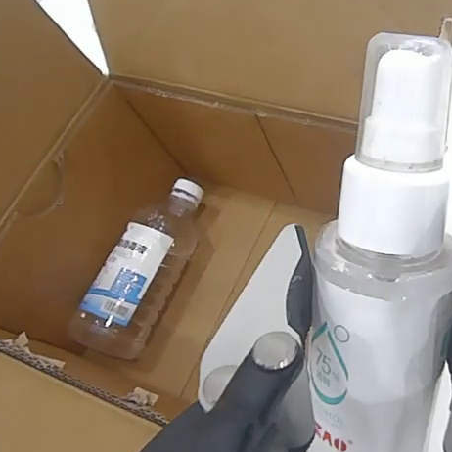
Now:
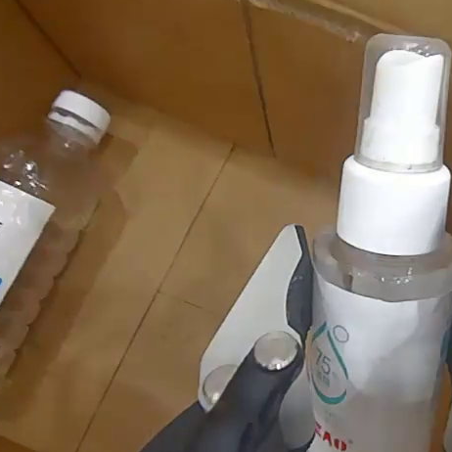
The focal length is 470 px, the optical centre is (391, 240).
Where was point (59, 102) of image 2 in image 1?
[176, 185]
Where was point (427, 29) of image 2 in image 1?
[337, 113]
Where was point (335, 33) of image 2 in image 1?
[307, 125]
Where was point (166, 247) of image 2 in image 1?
[236, 265]
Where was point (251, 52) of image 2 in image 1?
[266, 140]
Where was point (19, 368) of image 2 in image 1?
[152, 341]
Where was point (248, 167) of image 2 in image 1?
[283, 214]
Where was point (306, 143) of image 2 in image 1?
[311, 191]
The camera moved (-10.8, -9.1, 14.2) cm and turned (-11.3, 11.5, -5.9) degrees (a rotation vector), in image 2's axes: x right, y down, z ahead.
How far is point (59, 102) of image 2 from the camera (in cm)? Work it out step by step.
In image 1: (176, 185)
Lens distortion: too large to triangulate
Depth ≈ 26.0 cm
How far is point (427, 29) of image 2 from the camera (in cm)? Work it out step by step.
In image 1: (337, 113)
Lens distortion: small
With the camera's turn undone = (337, 113) rotated by (11.3, -11.5, 5.9) degrees = (250, -13)
Parallax in x = 250 − 427 = -177 px
Pixels from centre = 250 − 391 = -141 px
Depth = (focal length × move right − pixels from centre × move ahead) / parallax = (470 × (-10.8) − (-141) × 14.2) / (-177) = (-5076 − (-2002.2)) / (-177) = -3073.8 / (-177) = 17.4 cm
